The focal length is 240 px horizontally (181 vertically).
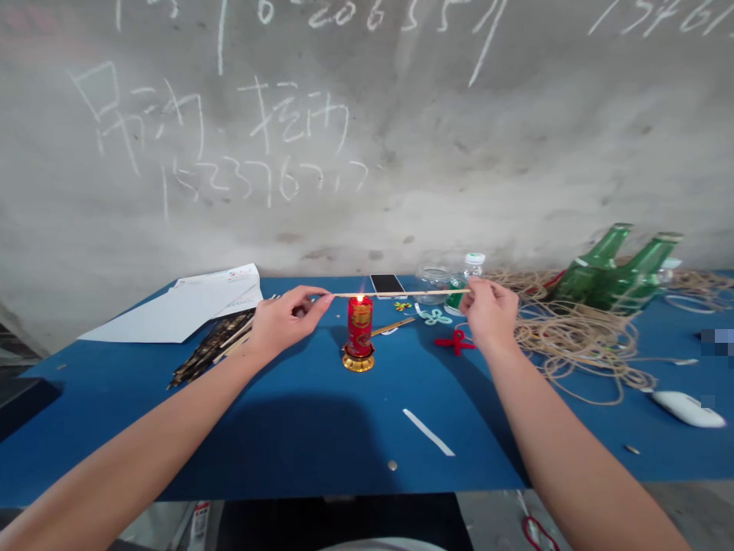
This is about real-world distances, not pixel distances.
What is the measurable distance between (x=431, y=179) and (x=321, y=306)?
1.825 ft

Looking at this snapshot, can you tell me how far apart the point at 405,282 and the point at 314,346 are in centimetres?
37.6

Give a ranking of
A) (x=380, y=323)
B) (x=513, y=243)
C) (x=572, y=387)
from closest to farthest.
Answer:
(x=572, y=387) → (x=380, y=323) → (x=513, y=243)

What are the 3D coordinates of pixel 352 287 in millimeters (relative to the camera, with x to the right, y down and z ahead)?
(-42, 46, 674)

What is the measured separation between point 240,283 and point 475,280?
600mm

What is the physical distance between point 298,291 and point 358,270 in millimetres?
516

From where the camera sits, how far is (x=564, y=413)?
0.898ft

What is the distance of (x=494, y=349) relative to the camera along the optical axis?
1.015 feet

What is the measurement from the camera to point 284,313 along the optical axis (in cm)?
28.2

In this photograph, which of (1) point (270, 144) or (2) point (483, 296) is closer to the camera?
(2) point (483, 296)

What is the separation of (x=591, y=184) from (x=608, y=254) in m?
0.351

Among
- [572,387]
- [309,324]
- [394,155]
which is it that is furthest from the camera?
[394,155]

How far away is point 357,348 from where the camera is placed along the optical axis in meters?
0.368

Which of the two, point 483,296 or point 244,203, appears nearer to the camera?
point 483,296

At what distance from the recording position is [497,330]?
12.16 inches

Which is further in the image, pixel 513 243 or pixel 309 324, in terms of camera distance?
pixel 513 243

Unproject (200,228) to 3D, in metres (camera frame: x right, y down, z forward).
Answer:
(-0.483, -0.181, 0.657)

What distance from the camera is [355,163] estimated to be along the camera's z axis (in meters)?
0.597

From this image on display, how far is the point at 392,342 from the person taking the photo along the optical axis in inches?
18.24

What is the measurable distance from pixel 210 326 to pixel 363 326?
0.340m

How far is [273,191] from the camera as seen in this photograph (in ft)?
2.014

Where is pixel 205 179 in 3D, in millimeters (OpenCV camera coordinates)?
(-413, -325, 580)

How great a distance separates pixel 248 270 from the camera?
0.731m
